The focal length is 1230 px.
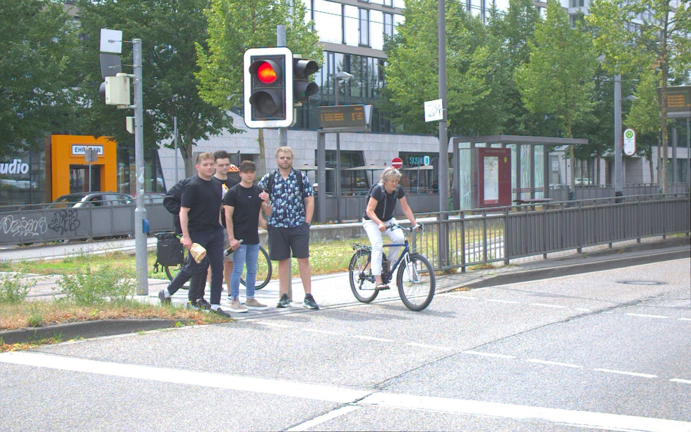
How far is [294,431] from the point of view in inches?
291

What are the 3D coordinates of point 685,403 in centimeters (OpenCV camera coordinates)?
(239, 133, 863)

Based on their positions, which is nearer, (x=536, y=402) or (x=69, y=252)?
(x=536, y=402)

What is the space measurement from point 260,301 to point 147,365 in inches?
182

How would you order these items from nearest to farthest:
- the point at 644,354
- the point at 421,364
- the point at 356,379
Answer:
the point at 356,379 → the point at 421,364 → the point at 644,354

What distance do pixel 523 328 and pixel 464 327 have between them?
24.7 inches

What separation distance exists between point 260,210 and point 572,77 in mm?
36761

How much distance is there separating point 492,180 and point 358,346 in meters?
33.5

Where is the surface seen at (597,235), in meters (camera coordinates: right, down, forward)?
(4.64, 0.43, 22.50)

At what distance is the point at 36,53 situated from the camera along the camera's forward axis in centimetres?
3912

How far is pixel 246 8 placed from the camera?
112ft

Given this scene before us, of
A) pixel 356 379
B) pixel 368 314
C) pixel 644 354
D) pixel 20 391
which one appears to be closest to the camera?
pixel 20 391

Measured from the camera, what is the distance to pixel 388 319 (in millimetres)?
13589

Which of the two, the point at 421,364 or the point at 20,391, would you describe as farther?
the point at 421,364

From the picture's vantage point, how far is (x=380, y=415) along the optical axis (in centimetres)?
802

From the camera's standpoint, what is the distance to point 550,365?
1038cm

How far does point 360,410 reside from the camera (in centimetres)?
819

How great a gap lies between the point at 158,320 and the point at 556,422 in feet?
17.6

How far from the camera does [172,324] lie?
1237 cm

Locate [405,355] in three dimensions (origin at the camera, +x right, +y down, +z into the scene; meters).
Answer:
(0.55, 1.26, 10.89)

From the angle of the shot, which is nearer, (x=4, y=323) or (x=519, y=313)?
(x=4, y=323)

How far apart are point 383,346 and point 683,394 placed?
310 centimetres

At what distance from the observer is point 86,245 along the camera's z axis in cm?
2765
